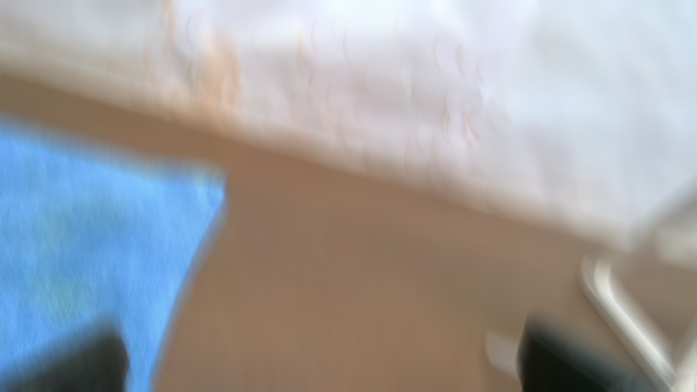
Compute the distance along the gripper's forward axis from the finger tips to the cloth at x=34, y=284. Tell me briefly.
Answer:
0.141 m along the approach axis.
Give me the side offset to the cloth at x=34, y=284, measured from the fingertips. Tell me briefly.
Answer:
Best guess: 0.205 m to the left.
